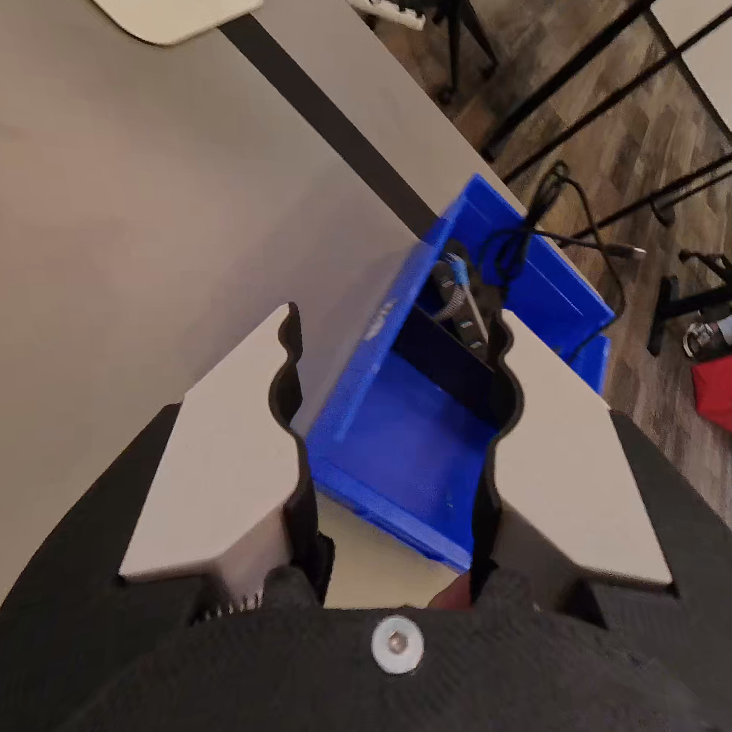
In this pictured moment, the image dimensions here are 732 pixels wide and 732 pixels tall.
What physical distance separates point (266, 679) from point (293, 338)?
8.5 cm

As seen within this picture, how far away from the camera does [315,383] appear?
368 millimetres

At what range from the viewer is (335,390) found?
36.6cm

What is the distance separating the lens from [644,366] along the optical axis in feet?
6.56

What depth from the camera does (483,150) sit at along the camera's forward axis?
1.73 metres

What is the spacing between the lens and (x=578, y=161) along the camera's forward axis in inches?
84.71

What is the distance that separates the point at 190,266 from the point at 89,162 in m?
0.10

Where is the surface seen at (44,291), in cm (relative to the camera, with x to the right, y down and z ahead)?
(-20.8, -5.0, 29.3)

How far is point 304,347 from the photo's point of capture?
1.216 ft

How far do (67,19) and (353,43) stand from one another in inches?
11.05

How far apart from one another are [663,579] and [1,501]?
1.059 ft

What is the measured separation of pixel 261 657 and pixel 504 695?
27 mm

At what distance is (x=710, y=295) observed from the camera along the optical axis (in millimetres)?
1950

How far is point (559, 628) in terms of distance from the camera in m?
0.05

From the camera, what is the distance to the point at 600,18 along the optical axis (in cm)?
274.1

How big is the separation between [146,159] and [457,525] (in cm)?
40.9

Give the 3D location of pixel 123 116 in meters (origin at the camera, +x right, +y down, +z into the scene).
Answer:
(-0.188, -0.196, 0.341)

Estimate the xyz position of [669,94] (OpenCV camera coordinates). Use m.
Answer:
(2.370, -2.122, 3.082)
